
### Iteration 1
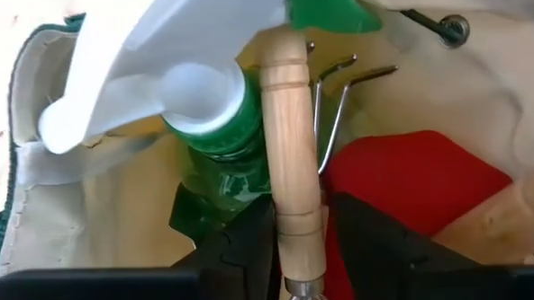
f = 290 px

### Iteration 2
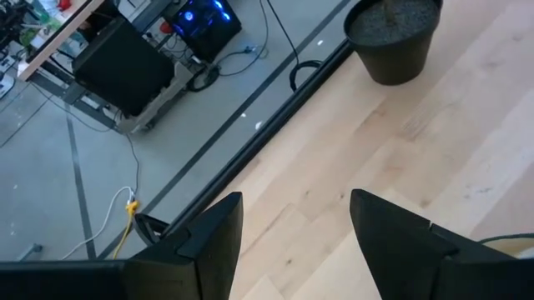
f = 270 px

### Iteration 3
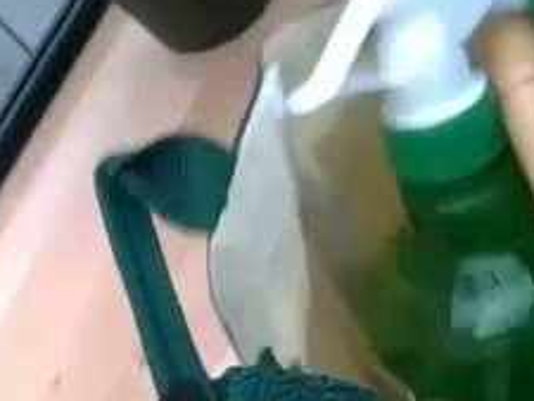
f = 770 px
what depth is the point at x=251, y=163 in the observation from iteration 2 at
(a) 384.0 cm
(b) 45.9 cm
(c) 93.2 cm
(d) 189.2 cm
(b) 45.9 cm
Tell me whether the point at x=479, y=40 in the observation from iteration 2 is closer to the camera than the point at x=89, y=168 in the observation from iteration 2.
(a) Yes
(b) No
(a) Yes
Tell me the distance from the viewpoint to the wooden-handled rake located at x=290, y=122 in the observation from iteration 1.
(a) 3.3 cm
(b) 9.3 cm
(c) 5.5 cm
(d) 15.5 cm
(b) 9.3 cm
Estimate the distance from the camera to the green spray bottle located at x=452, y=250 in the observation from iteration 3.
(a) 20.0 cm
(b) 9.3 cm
(a) 20.0 cm
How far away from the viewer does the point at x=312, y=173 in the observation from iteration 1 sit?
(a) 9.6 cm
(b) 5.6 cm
(a) 9.6 cm
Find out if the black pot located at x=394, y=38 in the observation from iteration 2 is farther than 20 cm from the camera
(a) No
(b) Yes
(b) Yes
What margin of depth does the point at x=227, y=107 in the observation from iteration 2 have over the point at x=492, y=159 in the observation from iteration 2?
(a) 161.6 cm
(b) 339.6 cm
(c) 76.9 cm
(a) 161.6 cm
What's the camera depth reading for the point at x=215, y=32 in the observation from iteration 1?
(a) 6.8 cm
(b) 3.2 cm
(a) 6.8 cm
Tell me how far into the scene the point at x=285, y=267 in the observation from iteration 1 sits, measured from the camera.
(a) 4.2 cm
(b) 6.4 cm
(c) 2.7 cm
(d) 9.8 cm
(d) 9.8 cm
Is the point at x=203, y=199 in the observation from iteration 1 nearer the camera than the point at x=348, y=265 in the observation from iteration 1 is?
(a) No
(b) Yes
(a) No
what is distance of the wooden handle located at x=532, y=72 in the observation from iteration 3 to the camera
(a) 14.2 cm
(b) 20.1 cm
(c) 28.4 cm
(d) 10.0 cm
(b) 20.1 cm
